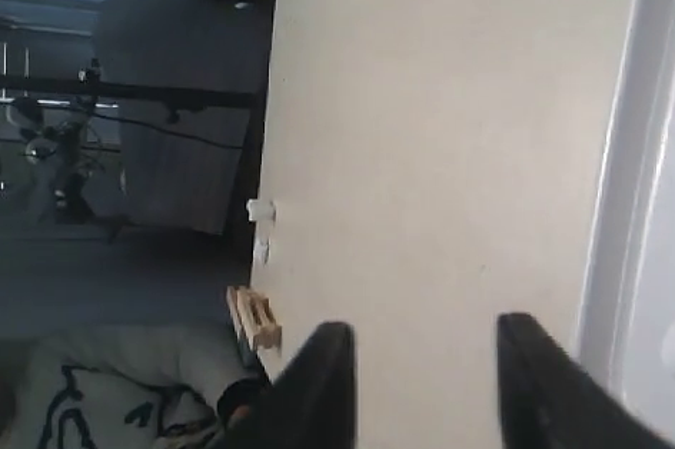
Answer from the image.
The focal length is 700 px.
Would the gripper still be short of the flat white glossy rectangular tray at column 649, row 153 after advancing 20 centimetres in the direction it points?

nope

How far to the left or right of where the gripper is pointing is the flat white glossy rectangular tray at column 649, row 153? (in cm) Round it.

right by 8 centimetres

